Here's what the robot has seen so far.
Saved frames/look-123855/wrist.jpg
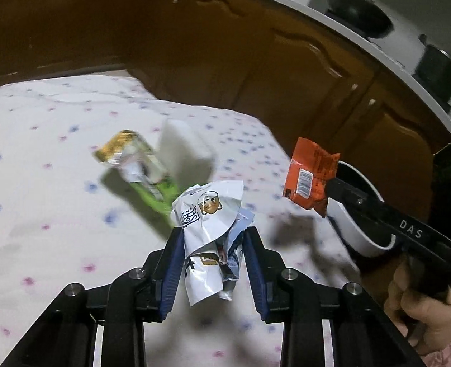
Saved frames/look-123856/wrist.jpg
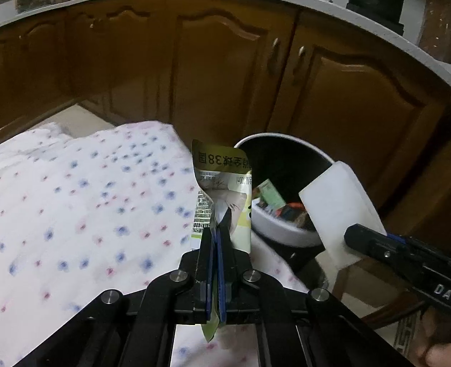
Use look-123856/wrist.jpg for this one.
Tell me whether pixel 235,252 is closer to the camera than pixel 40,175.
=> yes
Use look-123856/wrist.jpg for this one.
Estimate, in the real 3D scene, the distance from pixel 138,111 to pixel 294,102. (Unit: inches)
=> 28.3 inches
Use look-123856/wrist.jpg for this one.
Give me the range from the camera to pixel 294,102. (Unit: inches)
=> 22.6 inches
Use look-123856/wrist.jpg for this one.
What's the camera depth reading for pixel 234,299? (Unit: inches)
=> 2.8 inches
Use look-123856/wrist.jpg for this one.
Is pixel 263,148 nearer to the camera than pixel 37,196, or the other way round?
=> pixel 37,196
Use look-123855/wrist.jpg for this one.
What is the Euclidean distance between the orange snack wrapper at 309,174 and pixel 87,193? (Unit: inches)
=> 8.7 inches
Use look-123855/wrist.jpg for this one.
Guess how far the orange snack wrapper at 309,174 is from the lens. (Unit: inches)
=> 8.1 inches
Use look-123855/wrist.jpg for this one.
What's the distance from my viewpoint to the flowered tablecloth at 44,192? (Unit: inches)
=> 6.5 inches
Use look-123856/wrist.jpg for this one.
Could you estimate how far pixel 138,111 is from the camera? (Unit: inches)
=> 37.4 inches
